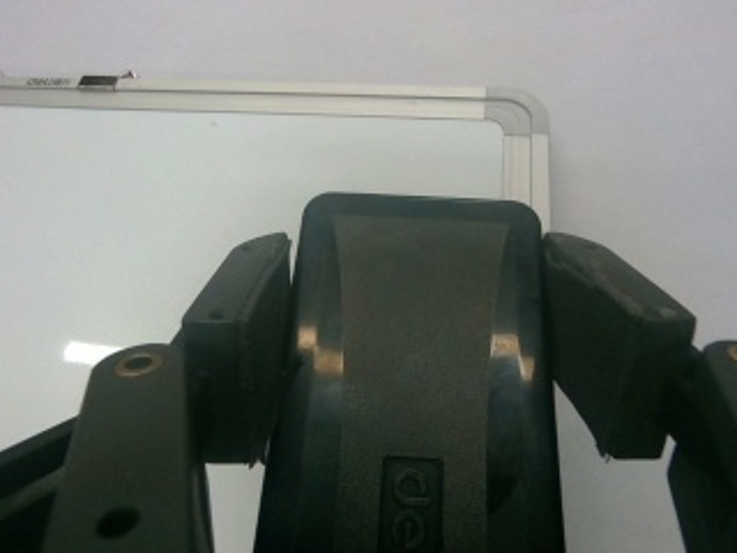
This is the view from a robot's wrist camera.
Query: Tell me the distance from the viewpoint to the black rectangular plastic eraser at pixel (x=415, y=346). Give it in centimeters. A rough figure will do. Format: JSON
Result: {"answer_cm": 8}
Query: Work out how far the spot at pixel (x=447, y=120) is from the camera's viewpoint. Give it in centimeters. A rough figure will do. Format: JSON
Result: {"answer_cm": 21}
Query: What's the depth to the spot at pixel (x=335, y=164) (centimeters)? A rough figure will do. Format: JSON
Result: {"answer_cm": 20}
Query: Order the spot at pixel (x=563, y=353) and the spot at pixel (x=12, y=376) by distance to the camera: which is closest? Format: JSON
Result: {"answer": "spot at pixel (x=563, y=353)"}
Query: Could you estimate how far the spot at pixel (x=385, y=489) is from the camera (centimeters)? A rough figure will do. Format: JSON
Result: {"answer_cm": 7}
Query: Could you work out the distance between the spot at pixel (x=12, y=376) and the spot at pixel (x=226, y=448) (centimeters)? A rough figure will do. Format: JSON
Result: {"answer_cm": 14}
